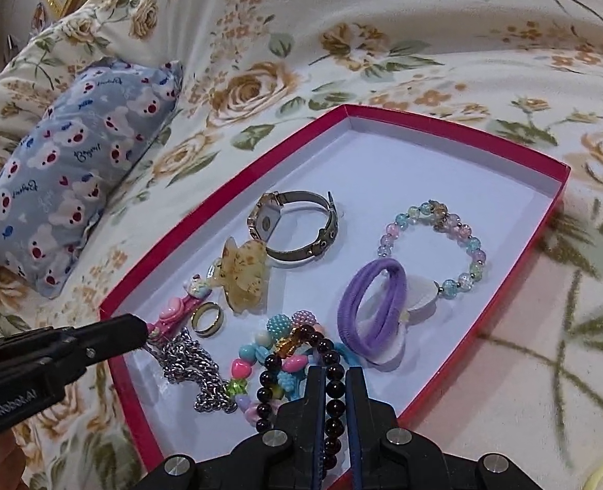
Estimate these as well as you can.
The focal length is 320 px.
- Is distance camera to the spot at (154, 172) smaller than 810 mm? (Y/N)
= Y
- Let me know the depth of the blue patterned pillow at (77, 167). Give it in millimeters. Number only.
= 479
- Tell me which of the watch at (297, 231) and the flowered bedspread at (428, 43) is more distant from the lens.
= flowered bedspread
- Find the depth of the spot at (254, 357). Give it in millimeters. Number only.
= 163
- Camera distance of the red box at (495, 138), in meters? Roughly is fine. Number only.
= 0.18
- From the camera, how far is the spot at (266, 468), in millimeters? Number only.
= 62
